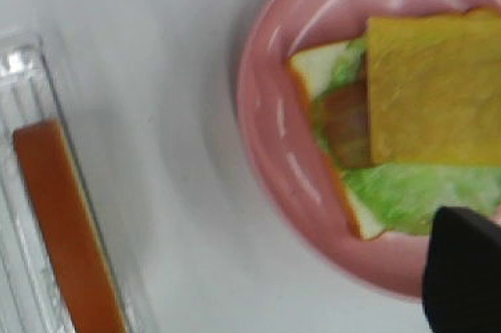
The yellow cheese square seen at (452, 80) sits 27.9 centimeters from the gripper's fingertips.
